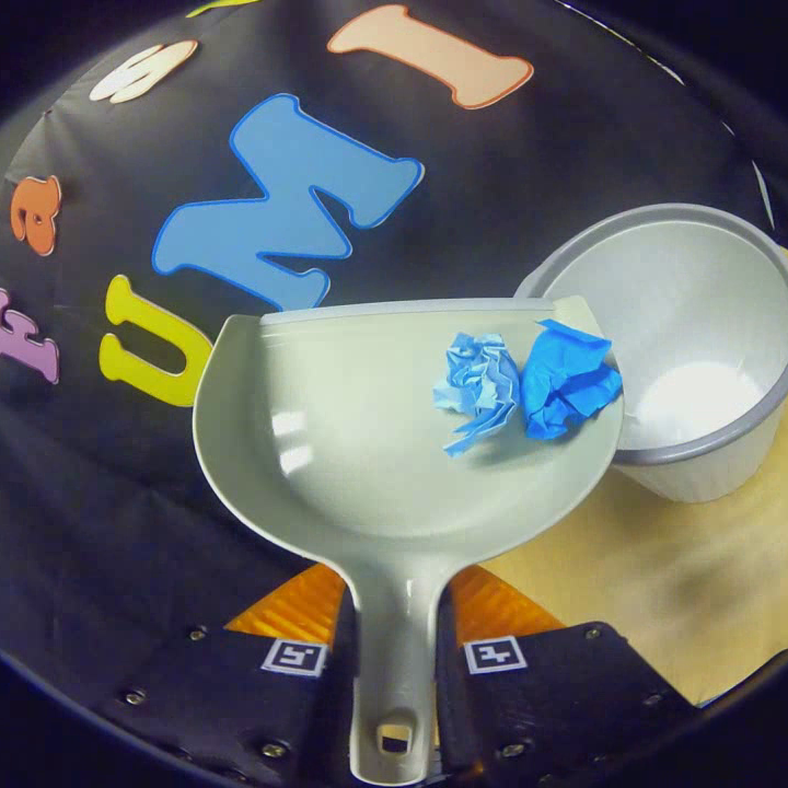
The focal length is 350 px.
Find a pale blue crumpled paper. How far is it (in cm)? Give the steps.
Position in the image: (477, 383)
Opposite edges: (432, 395), (520, 395)
Size in the image = 520 − 432 = 88 px
Real size ≈ 4.1 cm
Depth = focal length × real size ÷ size in the image = 350 × 4.1 ÷ 88 = 16.3 cm
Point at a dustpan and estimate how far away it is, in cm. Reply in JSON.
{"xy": [373, 438], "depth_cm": 16.5}
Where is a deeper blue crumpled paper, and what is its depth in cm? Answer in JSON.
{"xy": [570, 378], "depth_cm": 13.9}
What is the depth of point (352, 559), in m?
0.121
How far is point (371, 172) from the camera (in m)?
0.431
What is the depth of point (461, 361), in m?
0.164
